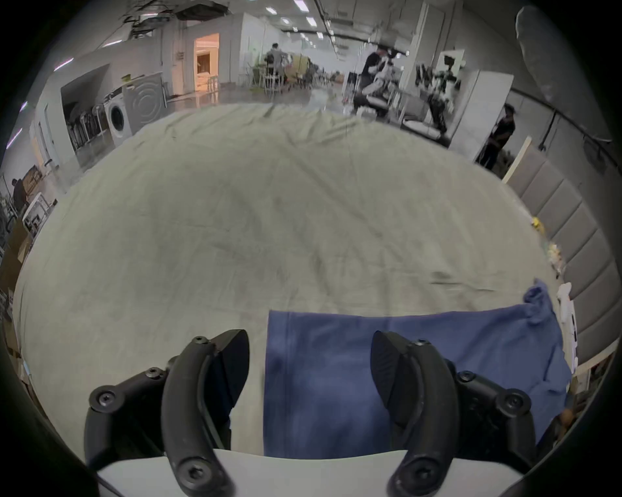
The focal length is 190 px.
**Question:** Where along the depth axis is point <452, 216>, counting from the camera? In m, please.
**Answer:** 0.263 m, roughly.

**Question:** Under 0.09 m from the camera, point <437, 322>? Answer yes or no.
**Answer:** no

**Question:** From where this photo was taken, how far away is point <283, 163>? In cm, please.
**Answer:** Point <283, 163> sits about 28.5 cm away.

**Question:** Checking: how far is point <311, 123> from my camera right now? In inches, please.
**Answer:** It's roughly 18.1 in from the lens.

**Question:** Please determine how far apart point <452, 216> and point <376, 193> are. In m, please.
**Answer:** 0.154 m

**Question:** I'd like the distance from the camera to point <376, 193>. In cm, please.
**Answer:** 26.0 cm, roughly.

